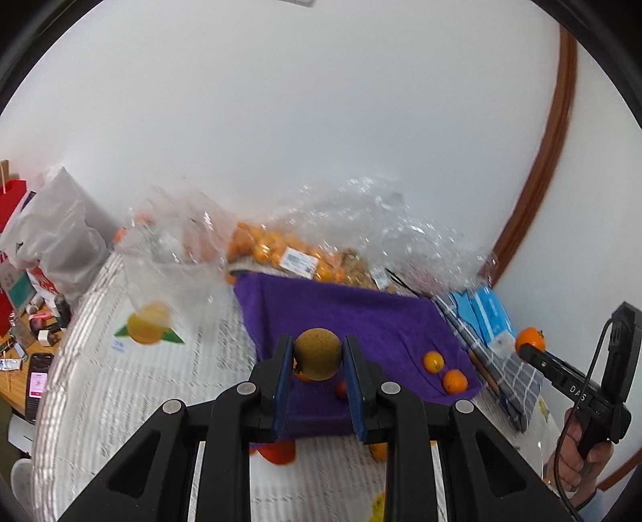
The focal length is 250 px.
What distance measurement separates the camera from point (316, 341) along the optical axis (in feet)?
0.371

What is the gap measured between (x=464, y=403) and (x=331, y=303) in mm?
312

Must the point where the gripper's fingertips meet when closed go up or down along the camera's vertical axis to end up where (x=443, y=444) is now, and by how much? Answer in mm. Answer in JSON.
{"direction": "down", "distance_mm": 20}

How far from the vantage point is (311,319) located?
1.133ft

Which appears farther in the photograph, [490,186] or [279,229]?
[490,186]

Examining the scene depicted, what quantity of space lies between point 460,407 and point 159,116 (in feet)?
1.692

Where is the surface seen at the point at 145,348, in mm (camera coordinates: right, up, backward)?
(-190, -78, -218)

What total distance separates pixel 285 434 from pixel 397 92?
0.554 m

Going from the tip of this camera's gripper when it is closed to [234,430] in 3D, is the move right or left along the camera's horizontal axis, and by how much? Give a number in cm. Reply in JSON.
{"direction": "left", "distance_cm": 2.3}

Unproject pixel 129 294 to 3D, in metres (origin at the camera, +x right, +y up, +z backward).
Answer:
(-0.249, -0.022, -0.258)

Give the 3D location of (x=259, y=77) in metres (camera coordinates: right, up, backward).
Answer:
(-0.096, 0.336, -0.303)

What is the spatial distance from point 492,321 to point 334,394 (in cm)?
38.4

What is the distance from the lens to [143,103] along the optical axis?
0.269 meters

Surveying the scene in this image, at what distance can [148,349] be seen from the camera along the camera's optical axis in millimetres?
219

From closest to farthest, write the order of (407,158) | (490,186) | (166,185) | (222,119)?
1. (222,119)
2. (166,185)
3. (407,158)
4. (490,186)

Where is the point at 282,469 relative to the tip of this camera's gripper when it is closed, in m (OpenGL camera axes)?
(-0.032, -0.142, -0.046)

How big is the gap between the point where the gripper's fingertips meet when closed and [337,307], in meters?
0.251

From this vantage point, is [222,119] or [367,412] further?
[222,119]

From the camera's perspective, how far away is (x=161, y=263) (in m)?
0.273

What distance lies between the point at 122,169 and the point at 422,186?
632 mm

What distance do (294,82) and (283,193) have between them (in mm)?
213

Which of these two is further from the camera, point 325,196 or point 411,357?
point 325,196

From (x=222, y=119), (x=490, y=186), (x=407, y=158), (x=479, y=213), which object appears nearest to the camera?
(x=222, y=119)

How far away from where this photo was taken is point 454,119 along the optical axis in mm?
398

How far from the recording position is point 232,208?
0.436 metres

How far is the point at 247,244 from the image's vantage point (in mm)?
411

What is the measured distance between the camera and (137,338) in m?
0.220
